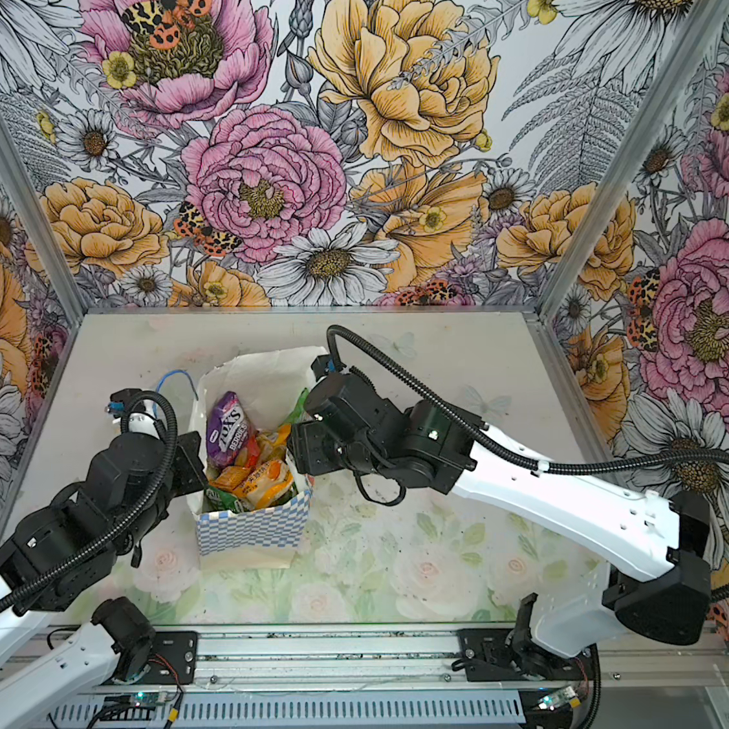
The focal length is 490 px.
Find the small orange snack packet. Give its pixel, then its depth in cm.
(230, 479), 79.9 cm
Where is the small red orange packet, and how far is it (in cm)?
(253, 453), 82.9 cm
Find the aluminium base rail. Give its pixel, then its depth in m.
(394, 677), 0.748 m
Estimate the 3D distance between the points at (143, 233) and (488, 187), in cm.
74.9
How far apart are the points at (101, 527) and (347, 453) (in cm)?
27.0
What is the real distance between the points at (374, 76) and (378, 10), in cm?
9.7
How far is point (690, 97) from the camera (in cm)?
83.2
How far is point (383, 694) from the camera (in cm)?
73.3
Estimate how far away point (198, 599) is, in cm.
80.9
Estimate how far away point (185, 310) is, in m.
1.25
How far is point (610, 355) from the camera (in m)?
1.05
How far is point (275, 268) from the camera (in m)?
1.17
